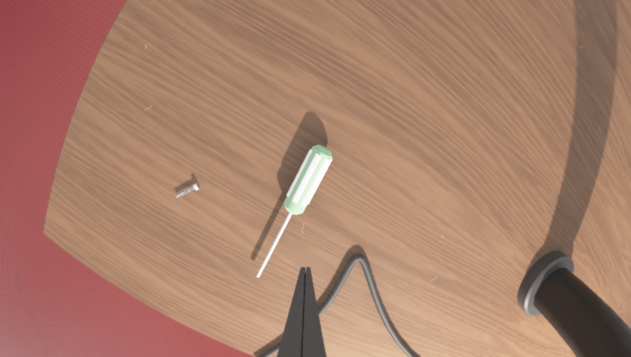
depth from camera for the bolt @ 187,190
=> 8.9 inches or so.
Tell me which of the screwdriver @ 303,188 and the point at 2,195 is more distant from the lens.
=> The point at 2,195 is farther.
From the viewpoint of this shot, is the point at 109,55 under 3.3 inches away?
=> No
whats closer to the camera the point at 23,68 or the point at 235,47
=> Going with the point at 235,47.
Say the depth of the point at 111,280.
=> That's 9.8 inches.
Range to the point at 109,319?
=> Around 52.7 inches.
